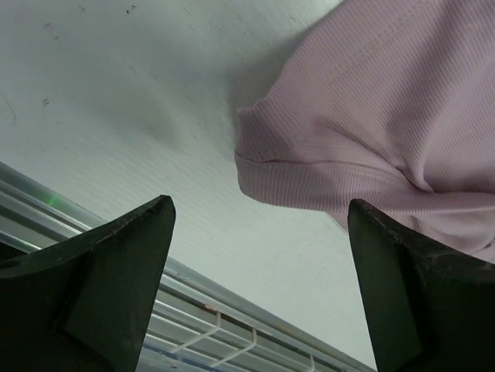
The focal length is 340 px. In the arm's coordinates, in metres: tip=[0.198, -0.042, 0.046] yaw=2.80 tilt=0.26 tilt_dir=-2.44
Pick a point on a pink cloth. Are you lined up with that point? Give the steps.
Pink cloth: at (412, 106)
Going straight down, the gripper lands at: (253, 166)
Offset right in the picture ≈ 0.080 m
Offset up in the picture ≈ 0.026 m
Picture right, in the arm's axes = (cos(yaw), sin(yaw)) = (cos(2.80), sin(2.80)) = (-0.942, 0.335)
Picture up, in the arm's axes = (-sin(yaw), cos(yaw)) = (-0.335, -0.942)
Move = offset right * picture right + offset up * picture up = 0.080 * (-0.942, 0.335) + 0.026 * (-0.335, -0.942) = (-0.084, 0.002) m
Target = tip + move = (0.198, -0.042) + (-0.084, 0.002) = (0.114, -0.040) m
Distance to move = sqrt((-0.084)^2 + 0.002^2) = 0.084 m
Lined up (within 0.02 m)? 0.084 >= 0.02, so no
